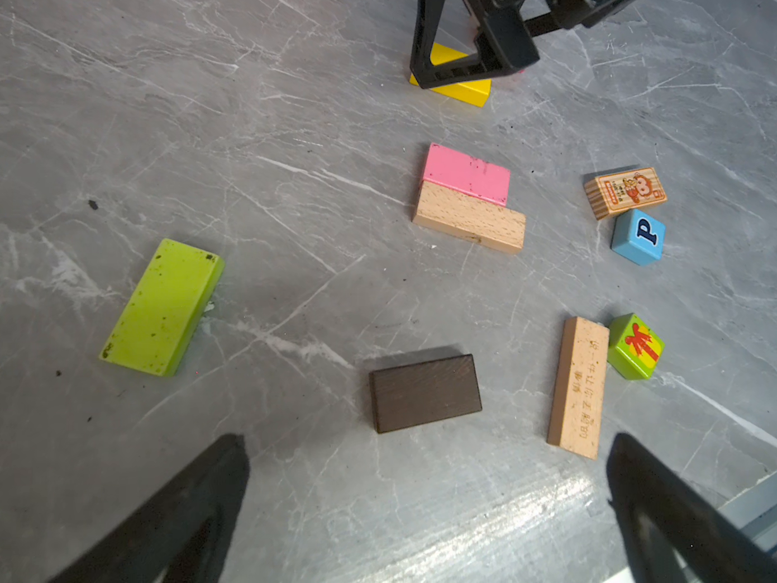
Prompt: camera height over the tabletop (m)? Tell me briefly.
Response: The camera is at 0.230 metres.

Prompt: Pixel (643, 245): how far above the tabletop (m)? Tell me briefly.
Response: Its height is 0.019 metres.

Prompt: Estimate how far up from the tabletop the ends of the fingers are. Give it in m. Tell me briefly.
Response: The tips are 0.127 metres up.

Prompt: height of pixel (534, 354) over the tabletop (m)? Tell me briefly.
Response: It's 0.000 metres up.

